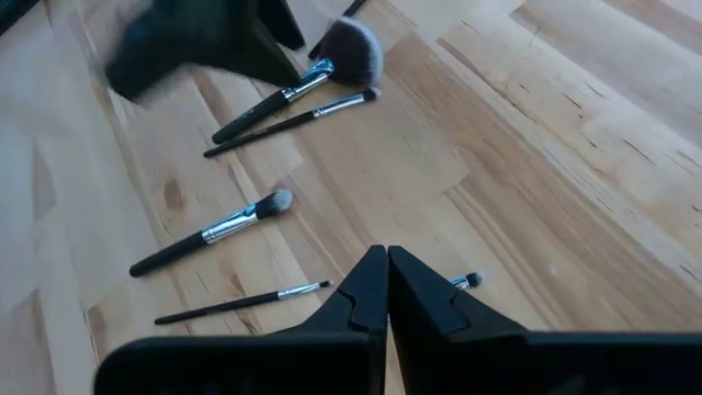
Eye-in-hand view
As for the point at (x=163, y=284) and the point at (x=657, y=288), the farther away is the point at (x=163, y=284).
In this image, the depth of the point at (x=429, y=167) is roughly 23.4 cm.
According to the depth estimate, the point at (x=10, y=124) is 41.8 cm from the camera.
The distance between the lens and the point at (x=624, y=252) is 18.4 cm.
